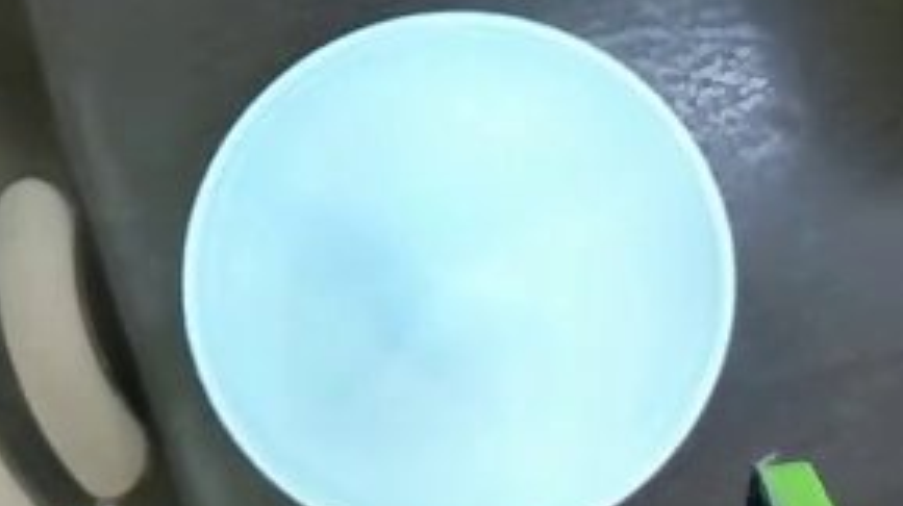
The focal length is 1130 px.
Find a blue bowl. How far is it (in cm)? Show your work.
Pixel: (457, 279)
Endpoints: (182, 284), (735, 284)
Size in the image = 735 − 182 = 553 px
Real size ≈ 12.0 cm
Distance from the camera = focal length × real size ÷ size in the image = 1130 × 12.0 ÷ 553 = 24.5 cm
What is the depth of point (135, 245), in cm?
28.2
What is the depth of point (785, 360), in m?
0.288
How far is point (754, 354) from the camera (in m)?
0.288
